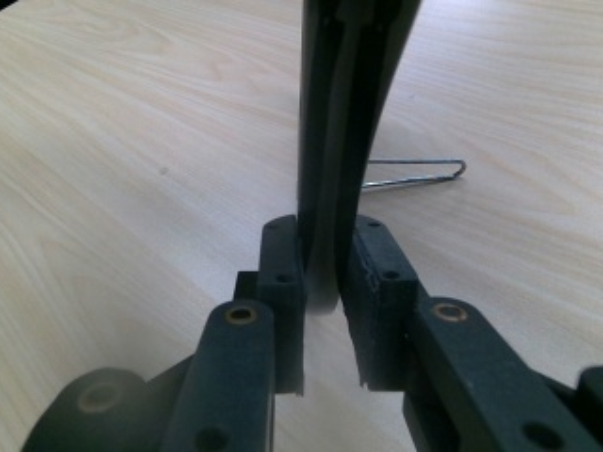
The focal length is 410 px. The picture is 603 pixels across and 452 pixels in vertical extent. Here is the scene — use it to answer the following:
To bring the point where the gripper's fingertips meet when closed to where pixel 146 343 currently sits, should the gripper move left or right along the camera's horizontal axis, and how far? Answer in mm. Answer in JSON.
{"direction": "left", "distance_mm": 76}

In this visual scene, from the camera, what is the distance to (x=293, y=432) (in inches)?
6.15

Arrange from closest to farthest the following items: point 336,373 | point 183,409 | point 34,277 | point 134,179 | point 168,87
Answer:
point 183,409
point 336,373
point 34,277
point 134,179
point 168,87

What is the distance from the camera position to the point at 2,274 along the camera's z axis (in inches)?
8.90

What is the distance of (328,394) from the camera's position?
0.532 ft

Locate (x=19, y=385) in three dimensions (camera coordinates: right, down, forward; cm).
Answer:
(-13.2, 7.4, 18.4)

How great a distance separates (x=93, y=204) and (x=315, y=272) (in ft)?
0.666

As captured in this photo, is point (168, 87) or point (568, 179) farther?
point (168, 87)

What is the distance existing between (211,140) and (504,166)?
0.171 m

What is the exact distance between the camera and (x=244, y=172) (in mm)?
242

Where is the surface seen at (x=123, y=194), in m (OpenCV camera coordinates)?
(-0.110, -0.019, 0.248)

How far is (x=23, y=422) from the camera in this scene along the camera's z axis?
0.174 metres

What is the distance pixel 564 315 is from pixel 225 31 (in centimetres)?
31.8

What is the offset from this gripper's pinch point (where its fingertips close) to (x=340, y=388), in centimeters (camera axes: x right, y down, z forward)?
(1.1, 5.8, 5.0)

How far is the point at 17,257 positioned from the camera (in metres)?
0.232

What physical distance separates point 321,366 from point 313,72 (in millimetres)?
133

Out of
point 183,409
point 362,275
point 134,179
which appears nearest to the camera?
point 183,409

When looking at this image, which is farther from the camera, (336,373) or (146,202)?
(146,202)

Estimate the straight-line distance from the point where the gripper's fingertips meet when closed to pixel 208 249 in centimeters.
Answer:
11.4

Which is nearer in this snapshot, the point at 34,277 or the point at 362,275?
the point at 362,275

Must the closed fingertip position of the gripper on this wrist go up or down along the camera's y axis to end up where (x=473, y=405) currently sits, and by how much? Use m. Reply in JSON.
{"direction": "down", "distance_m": 0.016}

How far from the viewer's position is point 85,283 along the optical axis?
0.699 feet

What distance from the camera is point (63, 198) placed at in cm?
25.5

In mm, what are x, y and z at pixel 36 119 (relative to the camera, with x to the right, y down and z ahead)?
(-211, -85, 315)

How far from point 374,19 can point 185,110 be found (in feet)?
0.837

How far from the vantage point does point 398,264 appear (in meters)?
0.082

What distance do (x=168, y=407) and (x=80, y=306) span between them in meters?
0.173
